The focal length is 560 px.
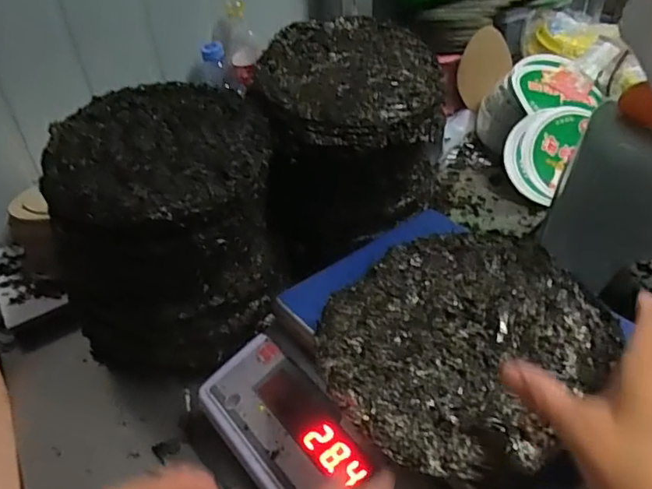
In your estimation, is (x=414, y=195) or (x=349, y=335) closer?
(x=349, y=335)

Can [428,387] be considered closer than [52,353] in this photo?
Yes

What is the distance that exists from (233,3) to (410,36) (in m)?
0.262

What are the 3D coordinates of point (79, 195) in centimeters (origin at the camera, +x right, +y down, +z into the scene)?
(-20.3, -4.0, 45.8)

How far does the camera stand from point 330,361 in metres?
0.388

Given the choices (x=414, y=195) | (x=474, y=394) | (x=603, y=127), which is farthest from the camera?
(x=414, y=195)

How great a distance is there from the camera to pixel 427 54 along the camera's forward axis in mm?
626

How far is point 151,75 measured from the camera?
74.6 cm

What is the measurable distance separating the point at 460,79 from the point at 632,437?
0.741m

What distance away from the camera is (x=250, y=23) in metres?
0.777

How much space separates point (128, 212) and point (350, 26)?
0.360m

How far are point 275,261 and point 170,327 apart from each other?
0.129 metres

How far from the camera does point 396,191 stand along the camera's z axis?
0.611 metres

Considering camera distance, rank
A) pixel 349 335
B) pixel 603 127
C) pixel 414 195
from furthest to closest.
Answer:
1. pixel 414 195
2. pixel 603 127
3. pixel 349 335

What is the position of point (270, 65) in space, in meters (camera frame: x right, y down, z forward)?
(-0.059, -0.193, 0.598)

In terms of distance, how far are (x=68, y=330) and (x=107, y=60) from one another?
0.346 m

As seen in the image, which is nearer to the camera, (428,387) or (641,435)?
(641,435)

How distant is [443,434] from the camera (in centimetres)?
35.4

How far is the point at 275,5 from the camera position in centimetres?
79.7

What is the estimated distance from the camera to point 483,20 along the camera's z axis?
0.904m

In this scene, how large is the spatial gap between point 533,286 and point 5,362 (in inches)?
21.60

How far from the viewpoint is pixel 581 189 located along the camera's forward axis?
1.936ft

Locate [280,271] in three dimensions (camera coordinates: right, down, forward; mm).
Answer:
(-49, 29, 594)
